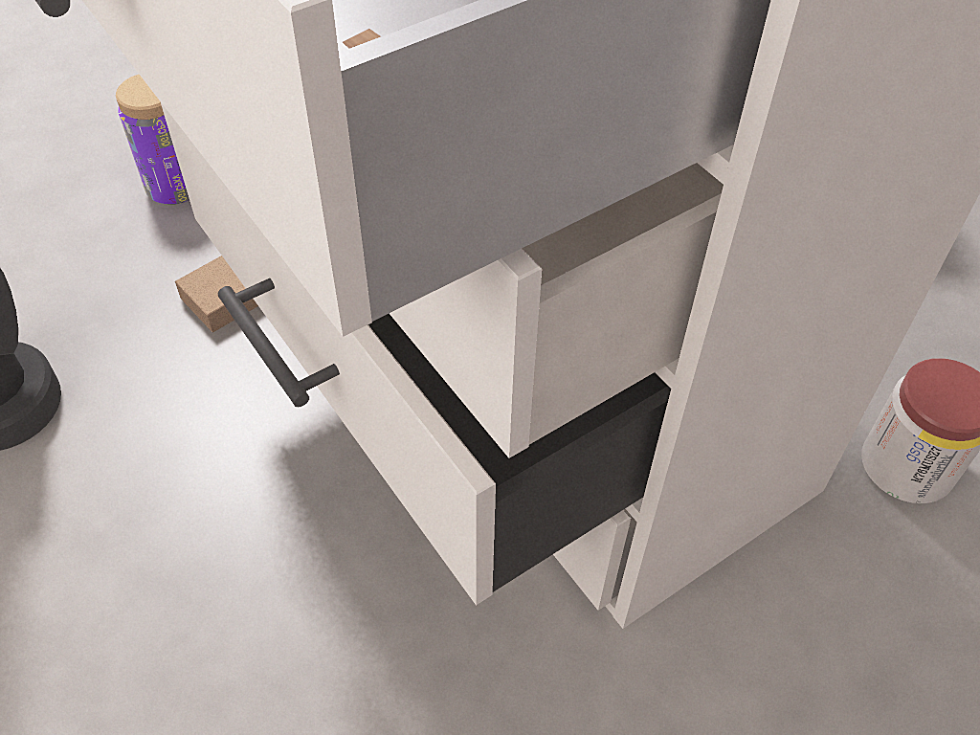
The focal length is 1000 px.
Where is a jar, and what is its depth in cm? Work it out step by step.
Pixel: (150, 142)
Opposite edges: (130, 77), (168, 203)
Span in pixels = √((168 − 130)² + (203 − 77)²) = 132 px
Actual span ≈ 12.9 cm
Distance from the camera = focal length × actual span / span in pixels = 1000 × 12.9 / 132 = 97.7 cm
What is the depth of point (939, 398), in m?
0.776
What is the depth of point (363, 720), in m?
0.724
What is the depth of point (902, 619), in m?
0.777
